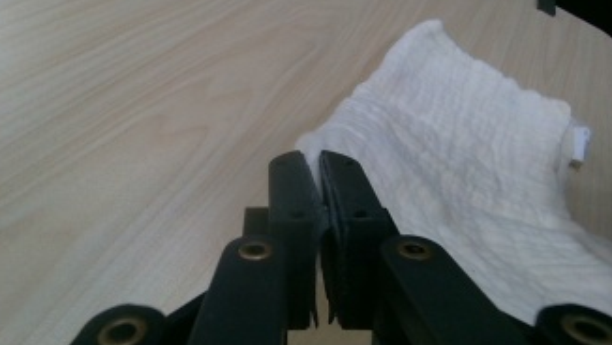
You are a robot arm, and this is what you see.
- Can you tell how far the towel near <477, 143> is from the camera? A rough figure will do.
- Looks like 26 centimeters.
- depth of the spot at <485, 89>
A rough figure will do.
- That's 29 centimeters.
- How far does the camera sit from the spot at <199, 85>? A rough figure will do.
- 22 centimeters from the camera.
